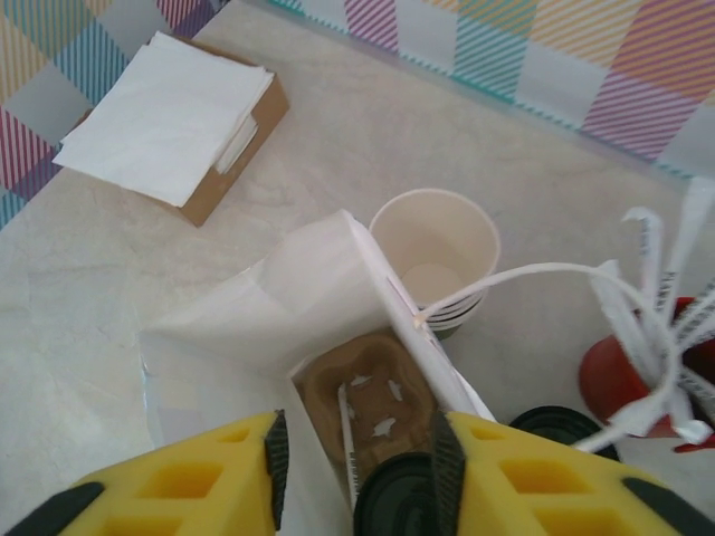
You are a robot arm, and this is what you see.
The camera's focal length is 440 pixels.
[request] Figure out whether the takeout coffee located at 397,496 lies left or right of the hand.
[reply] right
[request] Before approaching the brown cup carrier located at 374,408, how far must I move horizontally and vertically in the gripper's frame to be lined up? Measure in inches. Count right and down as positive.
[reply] (+0.7, +9.3)
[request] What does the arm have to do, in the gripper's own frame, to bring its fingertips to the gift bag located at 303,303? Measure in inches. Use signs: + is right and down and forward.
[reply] (-1.3, +2.5, +6.3)
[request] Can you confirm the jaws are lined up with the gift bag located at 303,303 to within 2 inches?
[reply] No
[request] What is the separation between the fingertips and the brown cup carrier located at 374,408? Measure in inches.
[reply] 13.7
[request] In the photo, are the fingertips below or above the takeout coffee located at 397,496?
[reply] Above
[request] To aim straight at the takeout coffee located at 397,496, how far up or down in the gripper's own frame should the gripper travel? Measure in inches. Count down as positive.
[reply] +7.4
